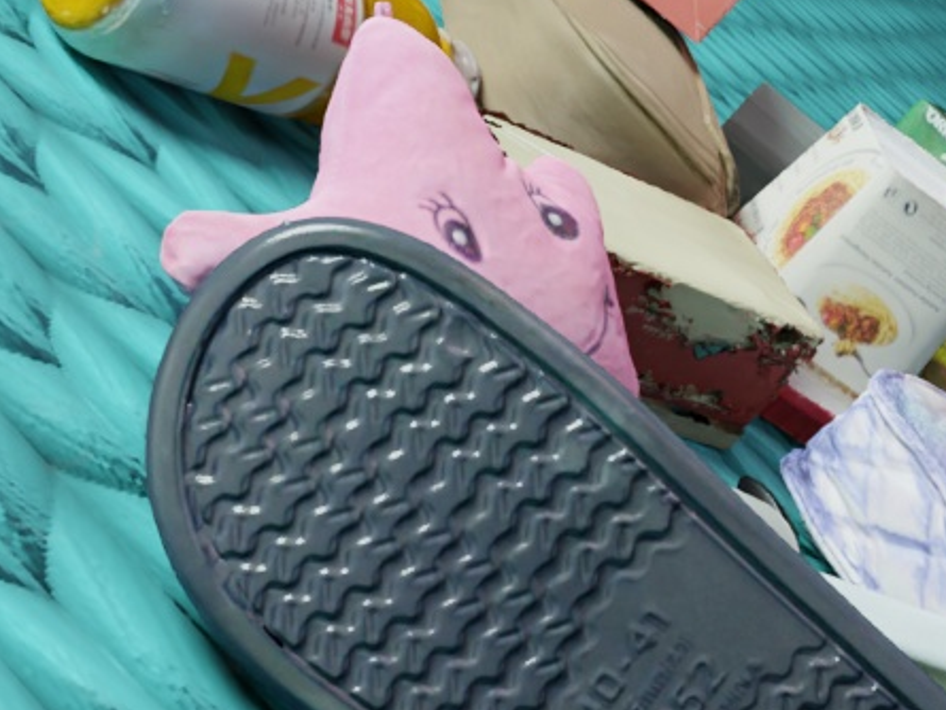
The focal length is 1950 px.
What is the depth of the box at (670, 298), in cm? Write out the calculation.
Edges: (491, 116), (741, 434)
Physical span ~ 15.7 cm
Span in the image = sqrt((741 - 491)**2 + (434 - 116)**2) = 405 px
Distance from the camera = focal length * physical span / span in the image = 1950 * 15.7 / 405 = 75.6 cm
